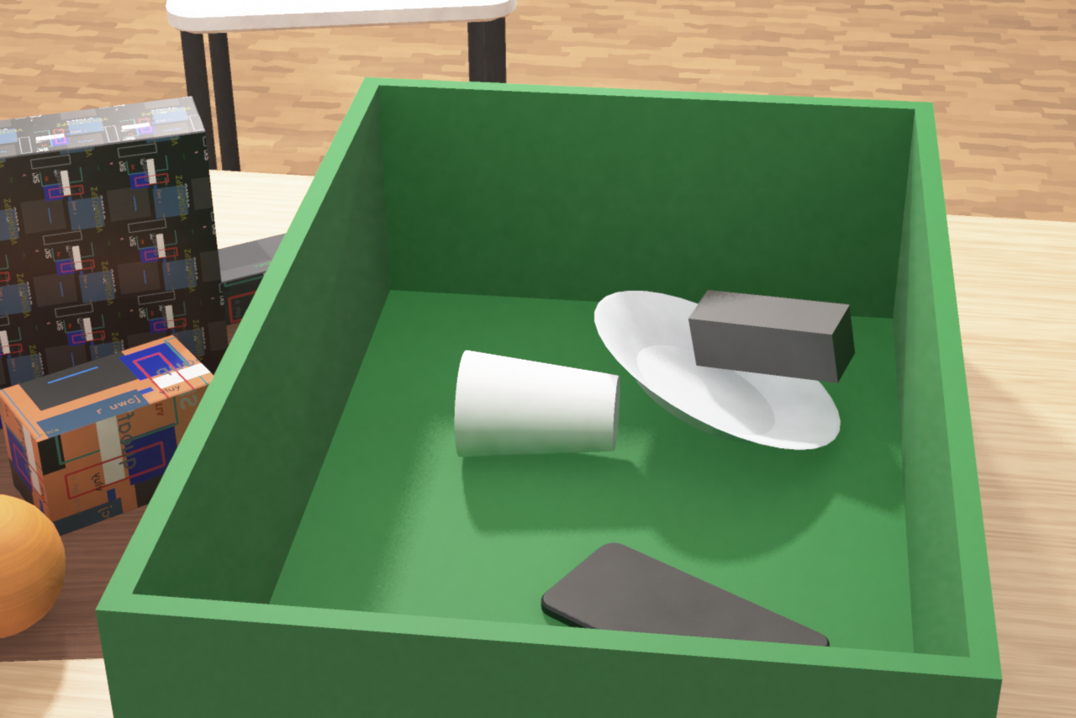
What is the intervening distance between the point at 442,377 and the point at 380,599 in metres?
0.246

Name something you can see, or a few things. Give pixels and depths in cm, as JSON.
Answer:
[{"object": "box", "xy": [101, 430], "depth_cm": 116.7}, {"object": "cup", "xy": [532, 408], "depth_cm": 120.6}]

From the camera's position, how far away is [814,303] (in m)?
1.260

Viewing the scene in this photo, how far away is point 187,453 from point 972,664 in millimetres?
399

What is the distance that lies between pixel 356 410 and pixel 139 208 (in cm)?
19.9

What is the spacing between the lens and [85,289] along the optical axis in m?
1.252

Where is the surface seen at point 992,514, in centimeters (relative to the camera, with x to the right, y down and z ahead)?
(28.5, 9.7, 119.8)

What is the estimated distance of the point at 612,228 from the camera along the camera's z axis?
1.387m

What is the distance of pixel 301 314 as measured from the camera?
116.0 cm

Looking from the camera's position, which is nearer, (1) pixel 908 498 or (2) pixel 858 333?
(1) pixel 908 498

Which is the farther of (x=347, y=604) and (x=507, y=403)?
(x=507, y=403)

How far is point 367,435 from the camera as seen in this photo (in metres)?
1.272

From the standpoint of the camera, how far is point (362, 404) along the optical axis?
4.280 ft

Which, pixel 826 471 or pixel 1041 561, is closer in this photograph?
pixel 1041 561

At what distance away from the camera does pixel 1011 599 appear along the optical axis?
1.126 metres

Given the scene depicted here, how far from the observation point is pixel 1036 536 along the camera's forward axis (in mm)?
1178

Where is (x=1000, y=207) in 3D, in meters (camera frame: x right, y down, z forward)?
(0.702, -0.230, 2.893)

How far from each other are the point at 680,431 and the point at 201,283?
1.099 feet
